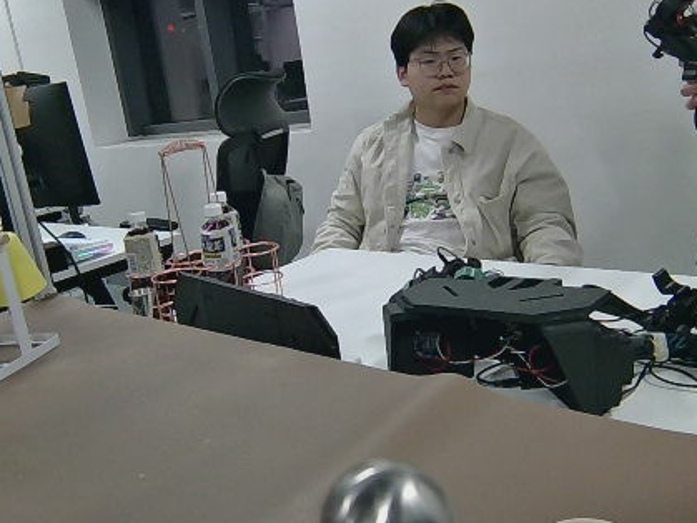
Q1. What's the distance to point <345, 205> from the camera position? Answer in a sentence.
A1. The distance from the camera to point <345, 205> is 208.4 cm.

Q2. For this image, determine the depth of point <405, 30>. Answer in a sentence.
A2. The picture puts point <405, 30> at a depth of 198.0 cm.

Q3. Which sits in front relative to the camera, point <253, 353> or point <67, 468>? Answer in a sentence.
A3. Of the two, point <253, 353> and point <67, 468>, the one nearest the camera is point <67, 468>.

